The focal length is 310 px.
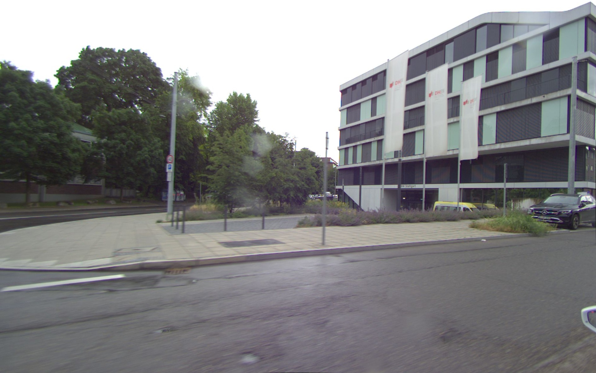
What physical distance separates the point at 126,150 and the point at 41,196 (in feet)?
30.7

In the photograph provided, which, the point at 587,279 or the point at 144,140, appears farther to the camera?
the point at 144,140

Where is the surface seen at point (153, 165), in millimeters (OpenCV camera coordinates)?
(-17899, -2674, 37328)

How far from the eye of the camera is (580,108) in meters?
26.5

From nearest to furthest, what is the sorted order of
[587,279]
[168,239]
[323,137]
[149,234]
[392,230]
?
[587,279] → [323,137] → [168,239] → [149,234] → [392,230]

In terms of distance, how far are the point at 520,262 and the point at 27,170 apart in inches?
1239

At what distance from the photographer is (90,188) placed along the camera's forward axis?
36.4 meters

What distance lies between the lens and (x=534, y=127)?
90.0 ft

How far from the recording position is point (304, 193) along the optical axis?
28037mm

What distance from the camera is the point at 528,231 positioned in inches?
480

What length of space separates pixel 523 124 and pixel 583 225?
610 inches

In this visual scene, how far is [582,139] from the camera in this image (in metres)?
26.2

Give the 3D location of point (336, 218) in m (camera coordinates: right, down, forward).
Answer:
(1.60, 1.24, 13.51)

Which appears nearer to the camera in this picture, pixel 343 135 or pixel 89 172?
pixel 89 172

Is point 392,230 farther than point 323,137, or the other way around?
point 392,230

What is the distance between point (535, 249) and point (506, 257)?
2025mm

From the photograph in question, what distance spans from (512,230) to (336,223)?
7.00 meters

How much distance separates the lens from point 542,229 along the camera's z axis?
12.9m

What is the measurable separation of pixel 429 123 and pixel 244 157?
11.7 meters

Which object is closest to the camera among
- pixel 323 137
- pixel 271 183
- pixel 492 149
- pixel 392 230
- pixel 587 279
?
pixel 587 279

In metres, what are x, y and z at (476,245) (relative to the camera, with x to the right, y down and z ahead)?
(5.66, 1.75, 9.81)

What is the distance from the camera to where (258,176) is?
67.8ft

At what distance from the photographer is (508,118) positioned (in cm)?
2955
